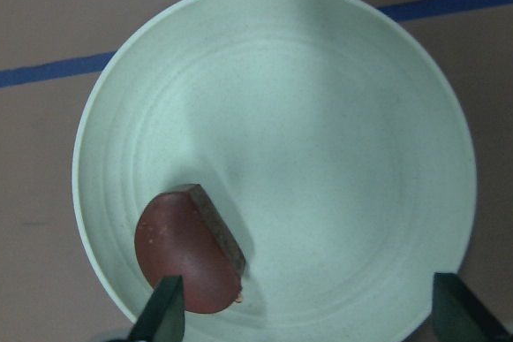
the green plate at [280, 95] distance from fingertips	4.0 in.
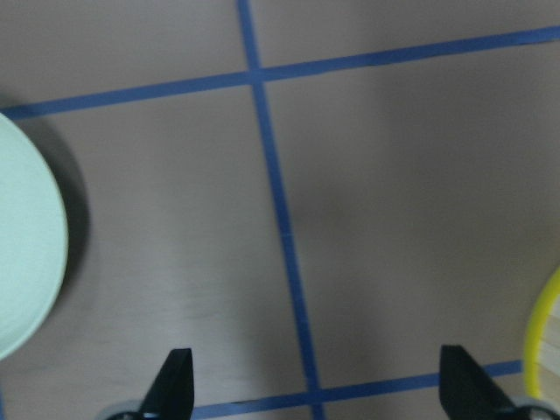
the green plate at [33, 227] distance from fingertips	9.5 in.
